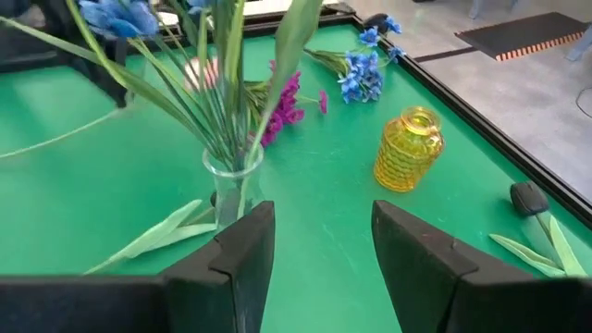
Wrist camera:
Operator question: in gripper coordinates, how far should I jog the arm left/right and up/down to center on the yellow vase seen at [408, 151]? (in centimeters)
The gripper should go 11.9 centimetres to the right and 5.0 centimetres down.

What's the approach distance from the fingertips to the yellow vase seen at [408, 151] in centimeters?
Around 22.9 centimetres forward.

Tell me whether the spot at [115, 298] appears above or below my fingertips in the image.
The spot at [115, 298] appears below the fingertips in the image.

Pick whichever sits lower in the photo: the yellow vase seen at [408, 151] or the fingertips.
The fingertips are lower in the photo.

